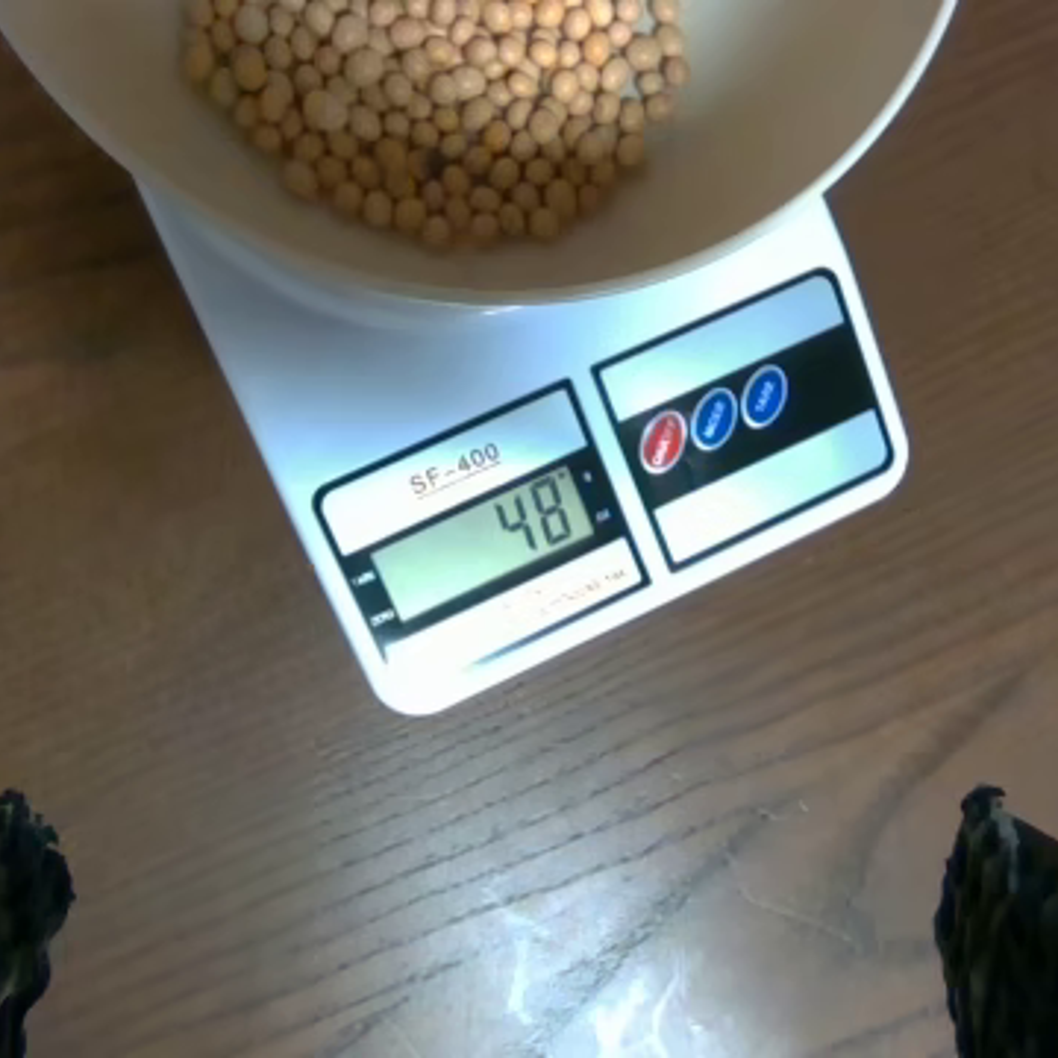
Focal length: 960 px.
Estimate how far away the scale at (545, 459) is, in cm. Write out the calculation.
True span ~ 15.0 cm
Edge pixels: (265, 464), (823, 208)
Apparent span = sqrt((823 - 265)**2 + (464 - 208)**2) = 614 px
Depth = focal length * true span / apparent span = 960 * 15.0 / 614 = 23.5 cm
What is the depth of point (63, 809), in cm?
23.5
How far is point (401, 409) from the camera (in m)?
0.22
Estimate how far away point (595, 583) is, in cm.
23.8
